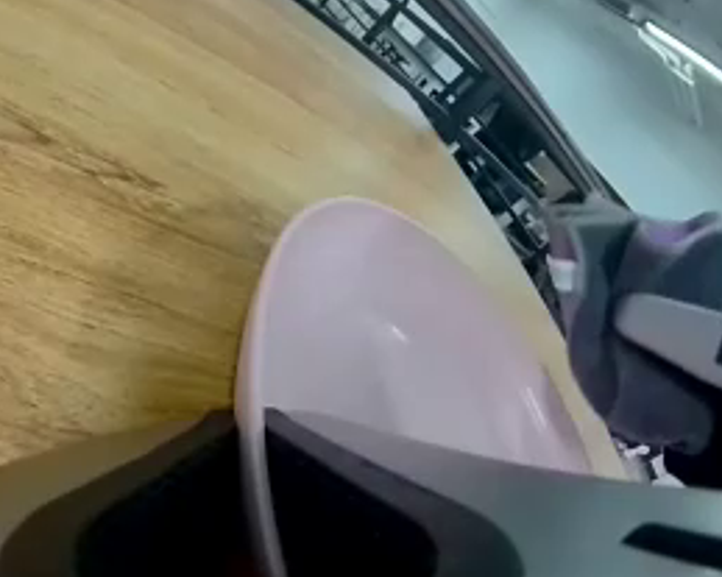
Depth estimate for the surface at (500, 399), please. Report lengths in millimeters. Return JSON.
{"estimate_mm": 251}

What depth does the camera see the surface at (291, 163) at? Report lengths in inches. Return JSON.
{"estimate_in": 9.9}

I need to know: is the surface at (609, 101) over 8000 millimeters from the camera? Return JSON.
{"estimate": false}

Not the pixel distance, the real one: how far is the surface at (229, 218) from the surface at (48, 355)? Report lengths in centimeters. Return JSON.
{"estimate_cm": 10.3}

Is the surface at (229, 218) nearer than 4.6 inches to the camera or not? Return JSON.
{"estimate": false}

